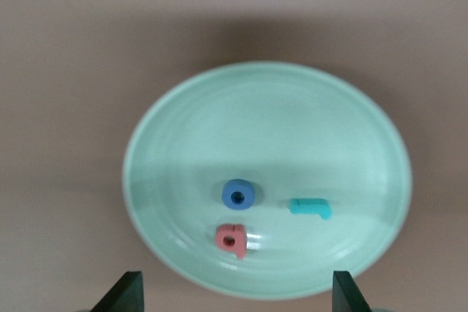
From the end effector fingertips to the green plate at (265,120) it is 106 millimetres.
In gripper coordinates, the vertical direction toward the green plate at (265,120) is up.
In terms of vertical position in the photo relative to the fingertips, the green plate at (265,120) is further up.
